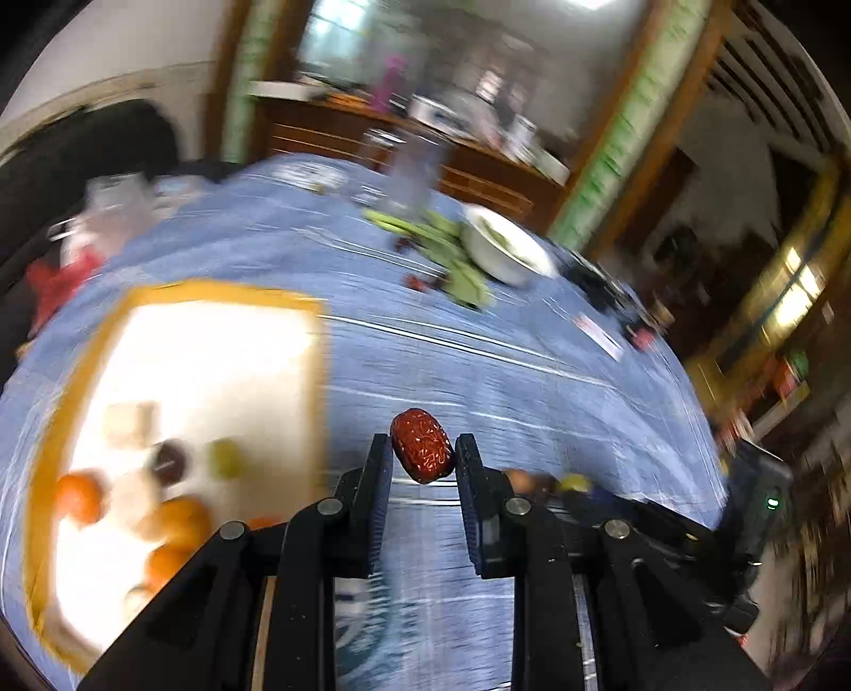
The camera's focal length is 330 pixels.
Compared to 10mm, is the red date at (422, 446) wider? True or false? true
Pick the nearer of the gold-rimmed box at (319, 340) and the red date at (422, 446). Should be the red date.
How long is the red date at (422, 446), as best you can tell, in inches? It measures roughly 1.2in.
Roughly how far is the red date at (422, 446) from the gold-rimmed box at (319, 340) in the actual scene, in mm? Close to 137mm.
